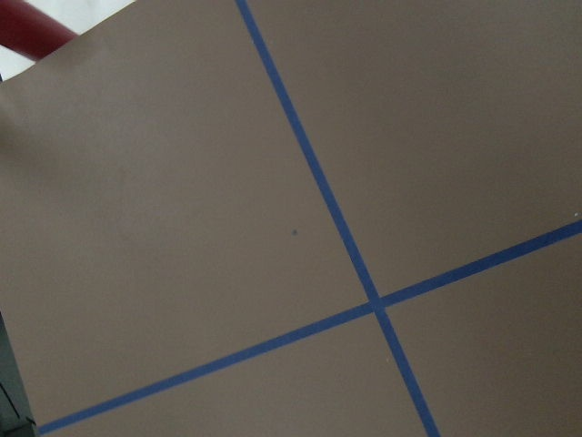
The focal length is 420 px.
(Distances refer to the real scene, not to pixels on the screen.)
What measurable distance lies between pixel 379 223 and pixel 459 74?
150mm

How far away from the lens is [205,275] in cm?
42.4

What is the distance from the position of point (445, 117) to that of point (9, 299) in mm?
504

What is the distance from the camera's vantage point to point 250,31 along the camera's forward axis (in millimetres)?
425

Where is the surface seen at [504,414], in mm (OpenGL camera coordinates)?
(180, -164, -355)

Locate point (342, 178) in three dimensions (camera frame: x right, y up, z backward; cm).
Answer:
(4.8, 3.9, -39.6)

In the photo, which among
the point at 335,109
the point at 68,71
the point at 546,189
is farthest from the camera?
the point at 68,71

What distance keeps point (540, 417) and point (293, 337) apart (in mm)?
218

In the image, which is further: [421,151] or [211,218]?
[211,218]

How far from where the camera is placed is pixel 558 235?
0.351 m

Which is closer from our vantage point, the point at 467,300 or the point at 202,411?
the point at 467,300

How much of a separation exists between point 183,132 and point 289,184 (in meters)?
0.127

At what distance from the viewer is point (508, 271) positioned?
14.11 inches

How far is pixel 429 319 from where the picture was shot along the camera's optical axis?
372 mm

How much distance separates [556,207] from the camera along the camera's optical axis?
1.155 ft

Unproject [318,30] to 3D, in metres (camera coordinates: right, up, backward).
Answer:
(0.027, 0.183, -0.408)

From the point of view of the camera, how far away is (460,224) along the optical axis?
1.212 ft

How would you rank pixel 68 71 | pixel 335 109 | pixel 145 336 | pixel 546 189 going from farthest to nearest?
pixel 68 71 → pixel 145 336 → pixel 335 109 → pixel 546 189

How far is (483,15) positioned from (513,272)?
22.8cm

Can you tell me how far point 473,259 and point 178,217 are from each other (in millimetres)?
284

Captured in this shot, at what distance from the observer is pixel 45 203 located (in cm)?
47.4

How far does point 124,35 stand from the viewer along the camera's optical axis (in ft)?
1.508

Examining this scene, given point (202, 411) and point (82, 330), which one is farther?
point (82, 330)
